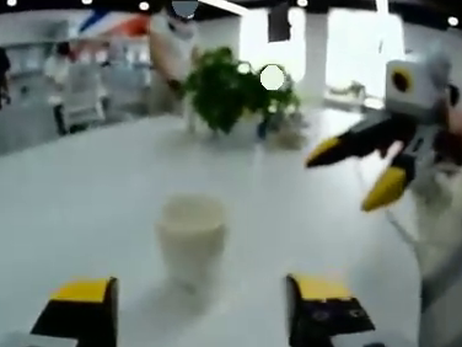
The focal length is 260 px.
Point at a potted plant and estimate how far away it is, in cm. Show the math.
Position in the image: (226, 92)
Endpoints: (220, 132), (253, 71)
Apparent size = sqrt((253 - 220)^2 + (132 - 71)^2) = 69 px
True size ≈ 21.6 cm
Depth = focal length * true size / apparent size = 260 * 21.6 / 69 = 81.4 cm
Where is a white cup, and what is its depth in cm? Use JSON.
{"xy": [191, 228], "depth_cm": 22.8}
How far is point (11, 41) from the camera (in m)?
3.406
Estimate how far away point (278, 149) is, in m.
0.804
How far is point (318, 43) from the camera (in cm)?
438.3
